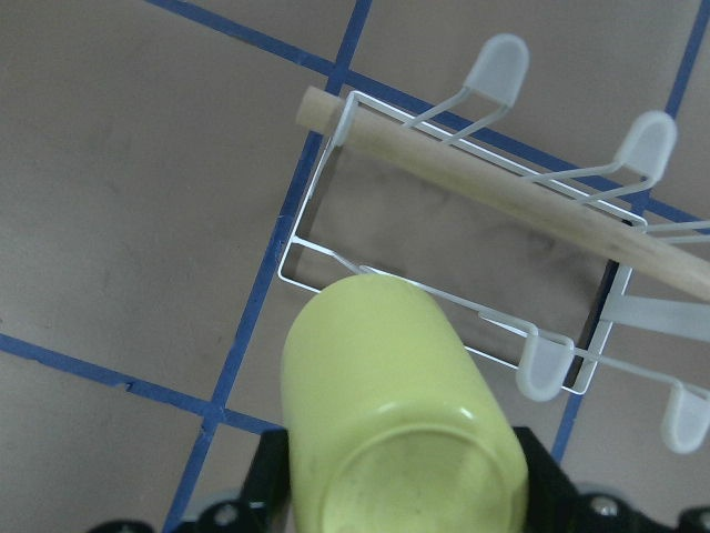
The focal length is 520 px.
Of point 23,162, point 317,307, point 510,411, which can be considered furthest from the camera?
point 510,411

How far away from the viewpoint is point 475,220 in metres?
0.36

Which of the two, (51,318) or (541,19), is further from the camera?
(541,19)

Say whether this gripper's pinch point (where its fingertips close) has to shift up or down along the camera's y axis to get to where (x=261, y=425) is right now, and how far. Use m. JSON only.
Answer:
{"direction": "down", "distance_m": 0.047}

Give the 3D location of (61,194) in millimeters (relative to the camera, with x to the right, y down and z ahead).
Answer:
(-186, -45, 323)

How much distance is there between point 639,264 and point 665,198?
232mm

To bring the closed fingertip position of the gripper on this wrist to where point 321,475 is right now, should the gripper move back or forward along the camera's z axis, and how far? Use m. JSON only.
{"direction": "back", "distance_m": 0.044}

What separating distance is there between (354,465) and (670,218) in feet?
1.18

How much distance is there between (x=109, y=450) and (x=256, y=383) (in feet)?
0.33

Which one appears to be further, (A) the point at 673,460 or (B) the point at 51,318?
(A) the point at 673,460

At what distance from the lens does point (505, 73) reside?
19.4 cm

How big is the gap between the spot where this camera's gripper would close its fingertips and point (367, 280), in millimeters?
57

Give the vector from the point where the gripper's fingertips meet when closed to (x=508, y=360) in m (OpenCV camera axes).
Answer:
(0.094, 0.008, 0.201)

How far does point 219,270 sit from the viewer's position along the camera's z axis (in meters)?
0.34

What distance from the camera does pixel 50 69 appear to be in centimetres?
32.1

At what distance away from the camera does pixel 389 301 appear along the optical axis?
0.534ft

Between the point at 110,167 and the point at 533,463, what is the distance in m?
0.30

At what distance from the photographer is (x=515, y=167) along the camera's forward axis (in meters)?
0.36

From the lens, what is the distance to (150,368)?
1.087 ft

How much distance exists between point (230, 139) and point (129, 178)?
6.8 cm

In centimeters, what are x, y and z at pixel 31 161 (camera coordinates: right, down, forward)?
(-20.3, -6.5, 32.1)

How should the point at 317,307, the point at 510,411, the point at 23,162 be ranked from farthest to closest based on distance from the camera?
the point at 510,411 → the point at 23,162 → the point at 317,307

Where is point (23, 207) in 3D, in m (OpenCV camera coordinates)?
(-0.208, -0.037, 0.320)

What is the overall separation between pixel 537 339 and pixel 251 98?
0.24 meters

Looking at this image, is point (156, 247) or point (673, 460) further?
point (673, 460)

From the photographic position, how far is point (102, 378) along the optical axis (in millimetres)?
328

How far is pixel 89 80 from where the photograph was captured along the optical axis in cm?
32.4
